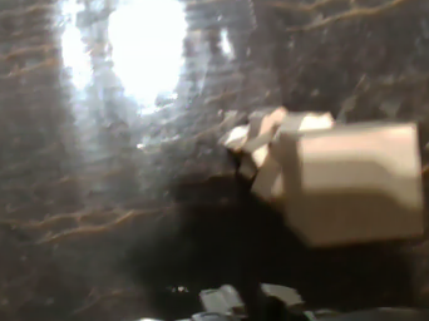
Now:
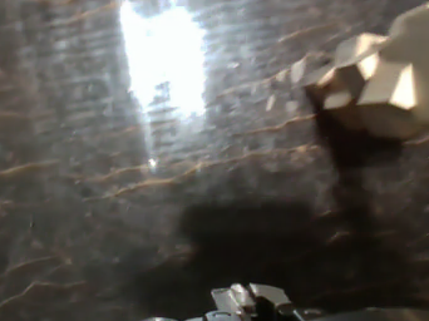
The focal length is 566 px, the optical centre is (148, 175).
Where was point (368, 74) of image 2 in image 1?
[259, 164]
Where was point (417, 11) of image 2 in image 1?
[286, 135]
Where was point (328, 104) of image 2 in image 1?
[241, 168]
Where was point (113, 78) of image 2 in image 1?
[48, 131]
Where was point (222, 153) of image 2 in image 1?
[151, 203]
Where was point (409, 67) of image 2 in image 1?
[284, 177]
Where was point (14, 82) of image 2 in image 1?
out of view
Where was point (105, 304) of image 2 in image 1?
out of view
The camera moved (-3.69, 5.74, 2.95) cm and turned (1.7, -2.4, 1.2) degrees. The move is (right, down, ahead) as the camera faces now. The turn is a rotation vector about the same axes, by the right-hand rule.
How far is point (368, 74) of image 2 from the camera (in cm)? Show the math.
Same point in image 1: (259, 164)
Lens distortion: small
Corrected for the turn = (259, 164) rotated by (-1.7, 2.4, -1.2) degrees = (284, 178)
Parallax in y = 178 - 74 = 104 px
Pixels from centre = 178 - 175 = 3 px
Depth = (focal length · move down - pixels from centre · move ahead) / parallax = (566 · 5.74 - 3 · 2.95) / 104 = (3248.84 - 8.85) / 104 = 3239.99 / 104 = 31.2 cm
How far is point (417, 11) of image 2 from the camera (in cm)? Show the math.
Same point in image 1: (286, 135)
Lens distortion: small
Corrected for the turn = (286, 135) rotated by (-1.7, 2.4, -1.2) degrees = (310, 148)
Parallax in y = 148 - 11 = 137 px
Pixels from centre = 148 - 175 = -27 px
Depth = (focal length · move down - pixels from centre · move ahead) / parallax = (566 · 5.74 - (-27) · 2.95) / 137 = (3248.84 - (-79.65)) / 137 = 3328.49 / 137 = 24.3 cm
